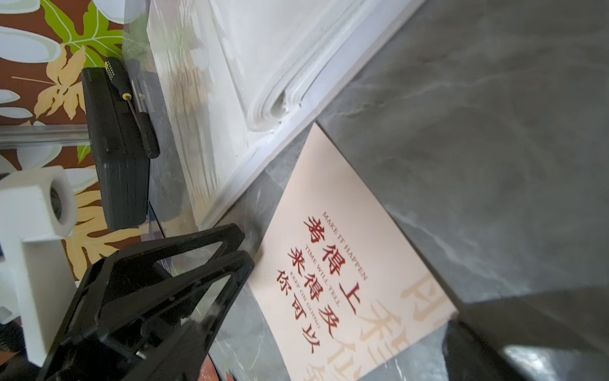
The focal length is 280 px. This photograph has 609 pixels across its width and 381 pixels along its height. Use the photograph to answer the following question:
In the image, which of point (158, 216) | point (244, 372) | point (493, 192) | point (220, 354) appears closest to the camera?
point (493, 192)

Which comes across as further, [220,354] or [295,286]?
[220,354]

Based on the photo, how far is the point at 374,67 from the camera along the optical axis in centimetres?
10.4

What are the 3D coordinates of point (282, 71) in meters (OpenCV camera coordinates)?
(-0.009, -0.045, 0.113)

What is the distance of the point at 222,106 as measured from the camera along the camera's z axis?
0.193m

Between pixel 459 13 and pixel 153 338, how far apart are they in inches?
7.77

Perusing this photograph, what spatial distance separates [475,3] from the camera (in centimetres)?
7.4

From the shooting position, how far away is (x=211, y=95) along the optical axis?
0.678 ft

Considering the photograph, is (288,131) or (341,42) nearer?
(341,42)

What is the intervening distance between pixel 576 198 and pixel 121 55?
0.737 metres

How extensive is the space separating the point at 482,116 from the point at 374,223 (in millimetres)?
56

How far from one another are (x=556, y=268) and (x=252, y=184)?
16.6 cm

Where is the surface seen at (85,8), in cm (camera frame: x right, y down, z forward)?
(-36.5, -28.6, 48.3)

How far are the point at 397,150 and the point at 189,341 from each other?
3.58 inches

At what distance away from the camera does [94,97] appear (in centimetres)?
49.8

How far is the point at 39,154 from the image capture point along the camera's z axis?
0.719 meters

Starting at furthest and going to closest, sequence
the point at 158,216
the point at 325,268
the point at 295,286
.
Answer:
the point at 158,216 > the point at 295,286 > the point at 325,268

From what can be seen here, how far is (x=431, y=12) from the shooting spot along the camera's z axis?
0.084m

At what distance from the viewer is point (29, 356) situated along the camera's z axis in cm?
15.5

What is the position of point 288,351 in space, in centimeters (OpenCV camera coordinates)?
(-1.0, 10.0, 19.5)

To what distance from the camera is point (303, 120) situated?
14.3 cm

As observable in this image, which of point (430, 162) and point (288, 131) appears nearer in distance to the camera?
point (430, 162)

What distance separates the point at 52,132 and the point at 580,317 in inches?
37.93
